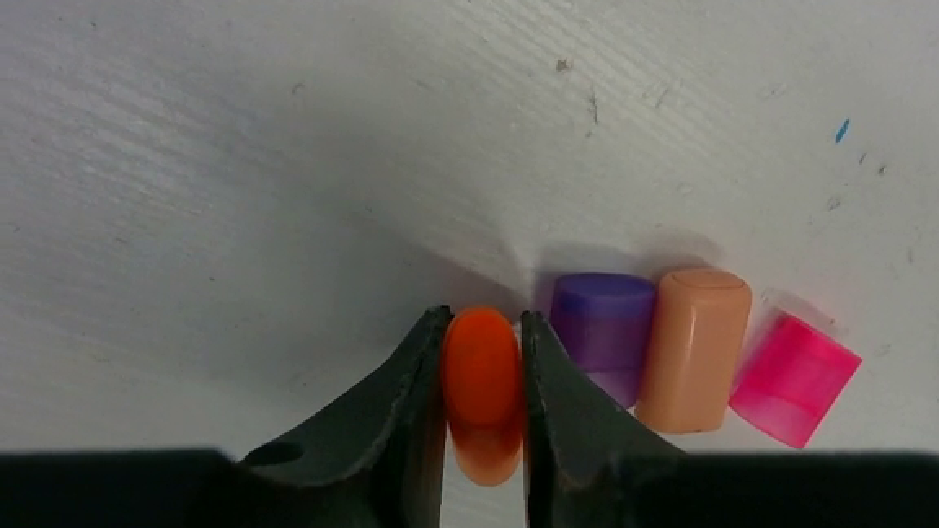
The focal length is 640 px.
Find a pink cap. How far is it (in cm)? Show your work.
Position in the image: (793, 378)
Edge pixels: (758, 427), (822, 331)
Size in the image = sqrt((822 - 758)^2 + (427 - 331)^2) = 115 px
Real size: about 3.1 cm
Distance from the camera = focal length * real size / size in the image = 640 * 3.1 / 115 = 17.3 cm
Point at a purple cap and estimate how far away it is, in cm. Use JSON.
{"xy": [603, 321], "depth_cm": 14.7}
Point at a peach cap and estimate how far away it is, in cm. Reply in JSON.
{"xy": [696, 347], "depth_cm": 14.9}
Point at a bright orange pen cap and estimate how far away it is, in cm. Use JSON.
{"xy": [483, 395], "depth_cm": 12.0}
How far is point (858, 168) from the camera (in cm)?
16.6
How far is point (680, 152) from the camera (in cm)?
15.2
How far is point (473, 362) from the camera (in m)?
0.122
